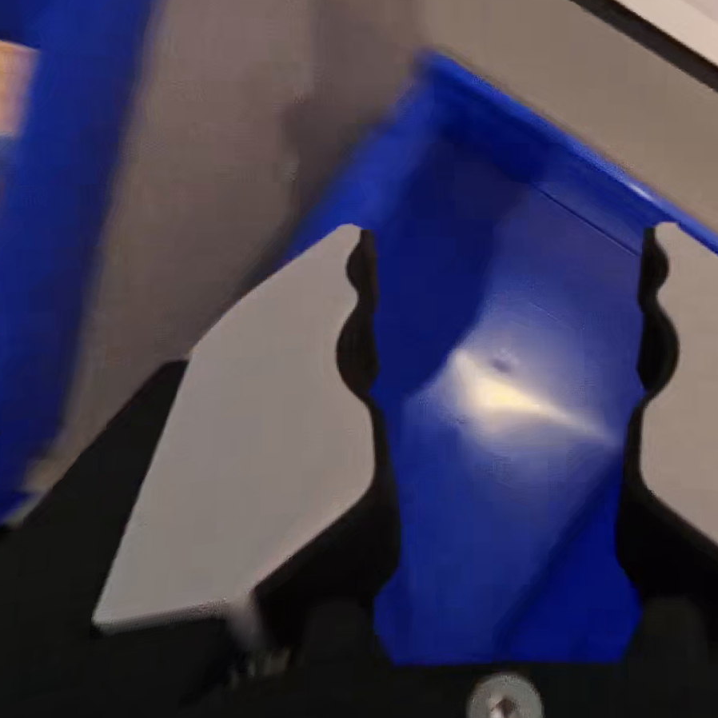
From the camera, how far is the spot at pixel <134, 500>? 83 millimeters
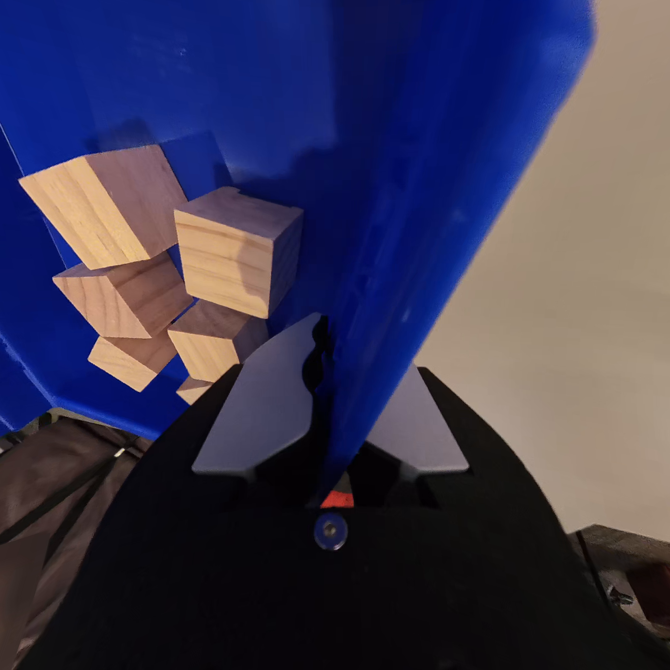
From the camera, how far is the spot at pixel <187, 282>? 120 millimeters
